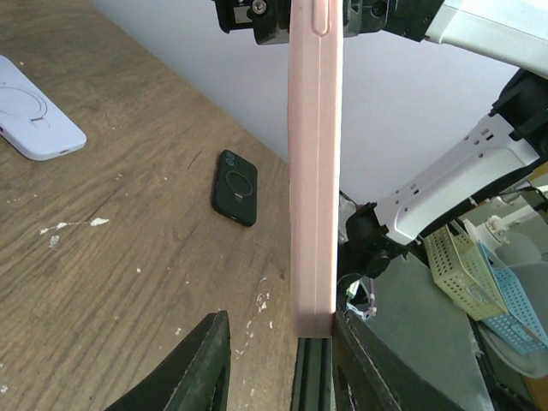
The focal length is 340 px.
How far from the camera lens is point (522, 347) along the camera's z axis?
948mm

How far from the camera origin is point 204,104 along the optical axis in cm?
66.9

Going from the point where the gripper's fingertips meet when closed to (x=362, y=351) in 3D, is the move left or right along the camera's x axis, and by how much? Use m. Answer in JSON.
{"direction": "right", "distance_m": 0.017}

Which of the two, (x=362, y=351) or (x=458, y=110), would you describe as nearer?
(x=362, y=351)

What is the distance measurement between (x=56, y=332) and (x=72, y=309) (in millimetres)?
24

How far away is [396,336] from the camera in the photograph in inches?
23.93

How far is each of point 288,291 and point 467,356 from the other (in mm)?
516

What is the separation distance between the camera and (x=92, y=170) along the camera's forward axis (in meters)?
0.403

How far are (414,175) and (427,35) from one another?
559mm

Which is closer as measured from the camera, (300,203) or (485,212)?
(300,203)

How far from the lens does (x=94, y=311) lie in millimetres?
309

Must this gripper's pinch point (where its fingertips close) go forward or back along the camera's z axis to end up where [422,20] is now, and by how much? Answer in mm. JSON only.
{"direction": "forward", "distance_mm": 164}

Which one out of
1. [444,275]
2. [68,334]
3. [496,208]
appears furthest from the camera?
[496,208]

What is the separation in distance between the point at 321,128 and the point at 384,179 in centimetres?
76.1

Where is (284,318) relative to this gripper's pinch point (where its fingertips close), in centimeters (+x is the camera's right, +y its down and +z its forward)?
(0.9, 11.6, 36.6)

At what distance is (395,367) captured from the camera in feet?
0.201

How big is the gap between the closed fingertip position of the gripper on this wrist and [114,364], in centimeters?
26.6

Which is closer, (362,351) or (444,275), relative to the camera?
(362,351)

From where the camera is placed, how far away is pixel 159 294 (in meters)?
0.362

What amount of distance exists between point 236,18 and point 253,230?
14.56 inches

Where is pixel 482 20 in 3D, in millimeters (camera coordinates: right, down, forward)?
(165, -151, 267)

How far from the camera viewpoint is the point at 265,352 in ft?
1.332

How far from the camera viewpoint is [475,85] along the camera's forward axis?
0.652 meters

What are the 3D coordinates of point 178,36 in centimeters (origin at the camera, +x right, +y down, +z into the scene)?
(-20.3, -35.3, 68.3)

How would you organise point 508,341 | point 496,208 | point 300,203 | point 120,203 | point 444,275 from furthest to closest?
point 496,208, point 508,341, point 444,275, point 120,203, point 300,203

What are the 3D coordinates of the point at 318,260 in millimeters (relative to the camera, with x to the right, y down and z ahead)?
(11, 14, 91)

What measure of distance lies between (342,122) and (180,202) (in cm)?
43.0
